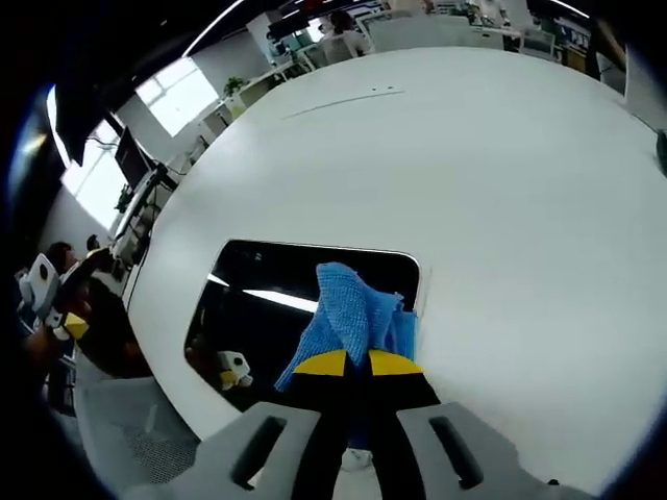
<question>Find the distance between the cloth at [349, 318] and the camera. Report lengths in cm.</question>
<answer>Around 11 cm</answer>
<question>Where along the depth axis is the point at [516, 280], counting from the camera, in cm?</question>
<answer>Around 12 cm</answer>
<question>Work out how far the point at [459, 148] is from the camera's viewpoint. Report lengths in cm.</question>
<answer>Around 19 cm</answer>
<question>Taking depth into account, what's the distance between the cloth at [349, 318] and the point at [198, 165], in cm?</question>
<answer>Around 73 cm</answer>
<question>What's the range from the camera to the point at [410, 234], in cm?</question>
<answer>Around 16 cm</answer>
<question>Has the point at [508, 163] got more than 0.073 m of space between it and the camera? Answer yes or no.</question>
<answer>Yes</answer>
